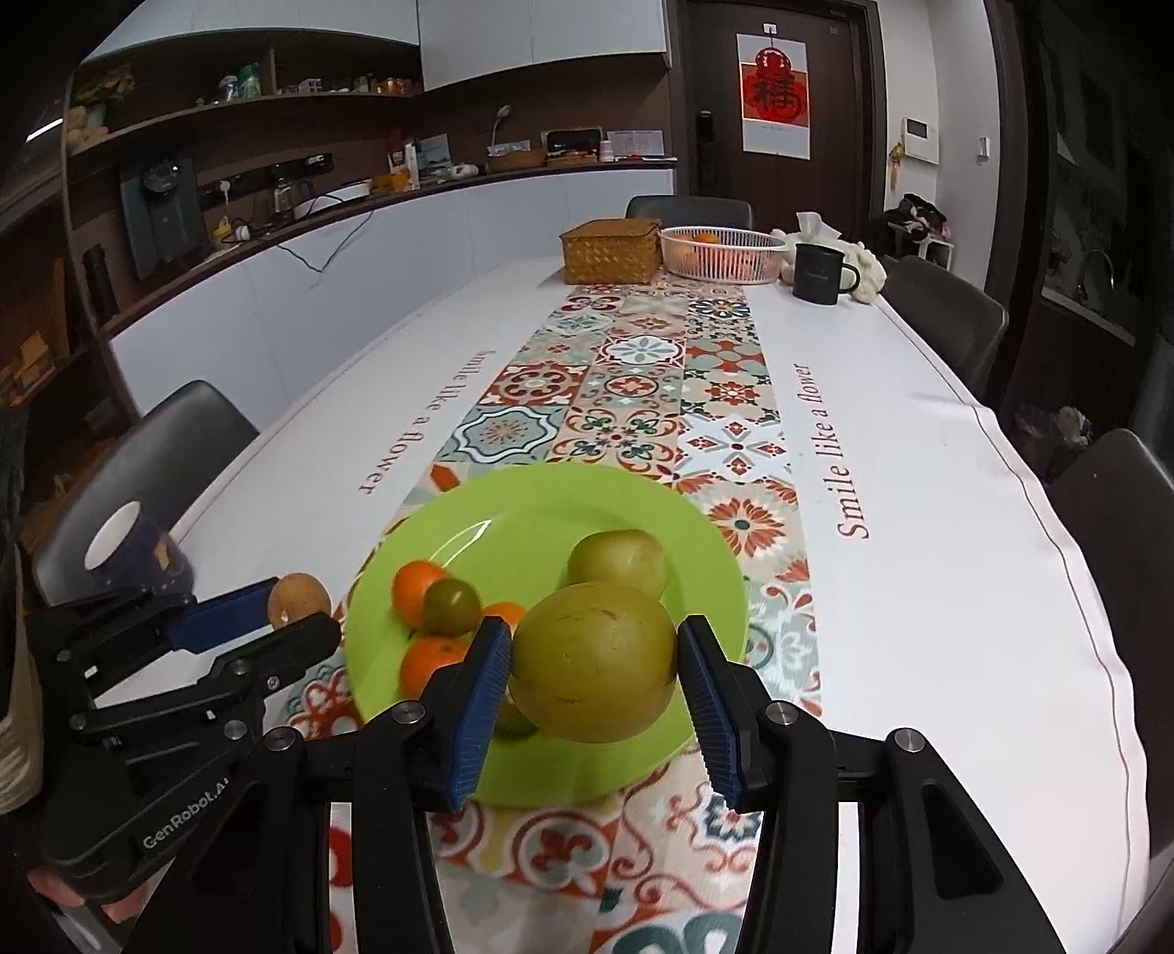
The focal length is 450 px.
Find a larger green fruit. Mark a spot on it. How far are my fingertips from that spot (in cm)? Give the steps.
Where the fingertips would meet: at (597, 630), depth ≈ 12.9 cm
Larger green fruit: at (618, 561), depth ≈ 21.1 cm
Ahead = object depth - fingertip depth = 21.1 - 12.9 = 8.2 cm
Right of the fingertips ≈ 1.1 cm
Down from the fingertips ≈ -1.0 cm
Straight-line distance = √(ahead² + right² + down²) = √(8.2² + 1.1² + (-1.0)²) = 8.3 cm
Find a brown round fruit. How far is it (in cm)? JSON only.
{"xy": [296, 599], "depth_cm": 14.3}
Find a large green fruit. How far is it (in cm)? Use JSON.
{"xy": [594, 672], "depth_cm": 10.5}
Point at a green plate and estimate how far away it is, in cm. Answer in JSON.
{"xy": [529, 514], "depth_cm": 29.5}
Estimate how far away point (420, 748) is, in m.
0.068
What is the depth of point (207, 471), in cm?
40.8
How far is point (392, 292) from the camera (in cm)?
129.2
